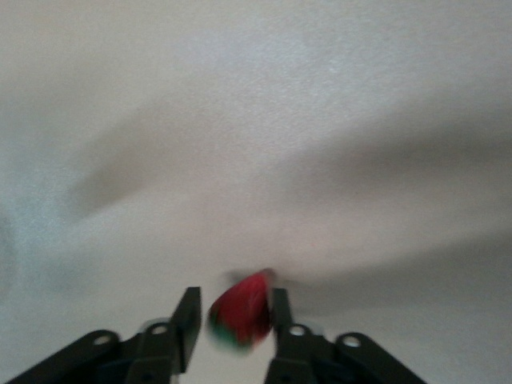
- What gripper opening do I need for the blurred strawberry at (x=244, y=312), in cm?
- 3 centimeters, roughly.
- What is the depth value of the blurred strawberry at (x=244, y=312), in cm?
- 14 centimeters.
